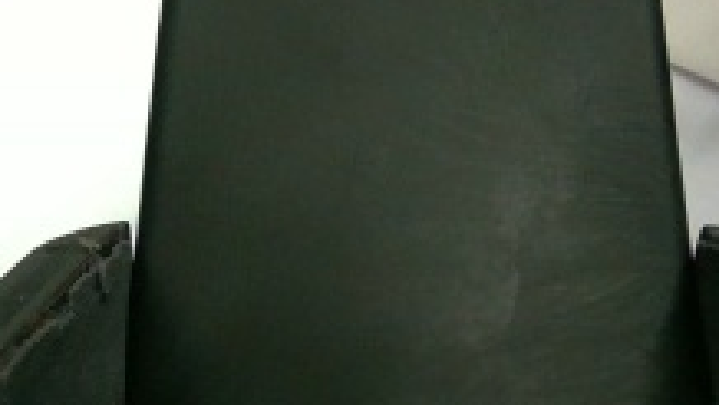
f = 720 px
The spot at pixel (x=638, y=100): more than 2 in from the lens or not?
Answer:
yes
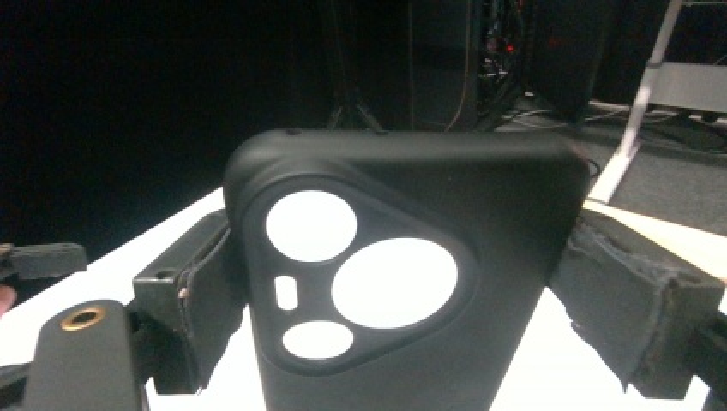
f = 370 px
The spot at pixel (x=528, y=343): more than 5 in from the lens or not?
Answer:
yes
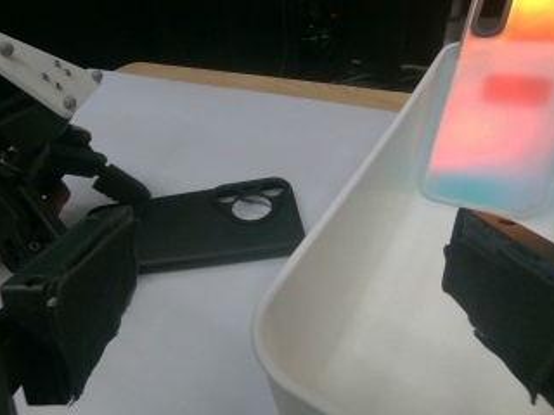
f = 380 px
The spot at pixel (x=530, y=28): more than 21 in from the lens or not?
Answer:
no
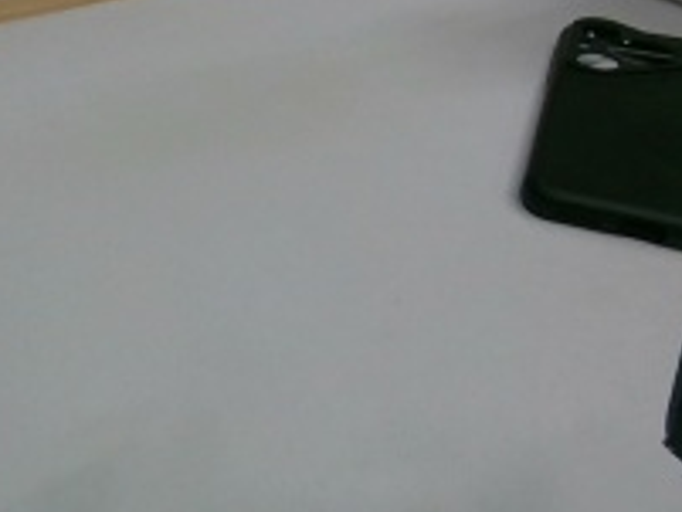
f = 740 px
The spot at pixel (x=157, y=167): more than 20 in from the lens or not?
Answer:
no
